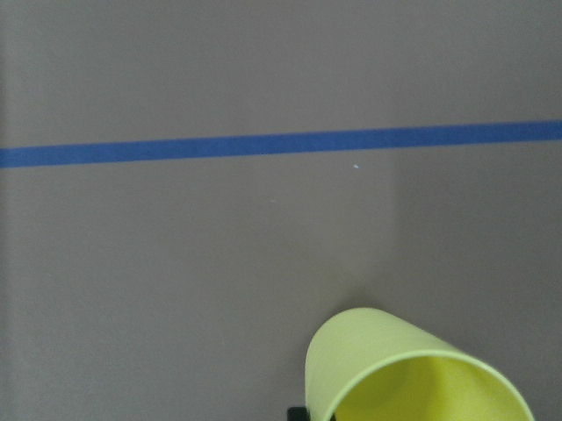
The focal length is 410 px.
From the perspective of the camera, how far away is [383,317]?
0.199 metres

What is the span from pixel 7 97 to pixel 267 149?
134 mm

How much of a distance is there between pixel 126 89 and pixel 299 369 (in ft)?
0.552

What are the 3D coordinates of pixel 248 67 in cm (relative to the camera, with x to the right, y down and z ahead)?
(-1.6, -7.3, 20.4)

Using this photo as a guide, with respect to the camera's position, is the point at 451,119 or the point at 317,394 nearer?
the point at 317,394

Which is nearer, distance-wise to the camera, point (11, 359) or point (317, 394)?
point (317, 394)

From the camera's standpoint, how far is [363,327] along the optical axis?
0.189 metres

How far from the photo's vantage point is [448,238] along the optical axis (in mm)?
208

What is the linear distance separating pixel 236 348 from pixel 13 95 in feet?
0.564

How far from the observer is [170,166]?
207 mm

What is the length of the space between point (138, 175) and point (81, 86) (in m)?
0.053

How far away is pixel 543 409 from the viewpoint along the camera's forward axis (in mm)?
213

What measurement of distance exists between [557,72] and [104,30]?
8.92 inches

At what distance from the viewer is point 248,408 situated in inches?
8.41

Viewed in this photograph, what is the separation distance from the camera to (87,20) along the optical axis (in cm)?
20.3

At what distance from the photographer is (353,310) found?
8.18 inches

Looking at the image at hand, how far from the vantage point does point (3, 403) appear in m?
0.214

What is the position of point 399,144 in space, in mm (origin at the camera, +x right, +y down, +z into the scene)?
(59, -35, 205)

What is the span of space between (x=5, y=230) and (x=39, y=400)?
0.299ft

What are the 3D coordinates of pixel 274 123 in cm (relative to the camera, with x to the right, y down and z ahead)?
(-0.4, -4.5, 20.5)
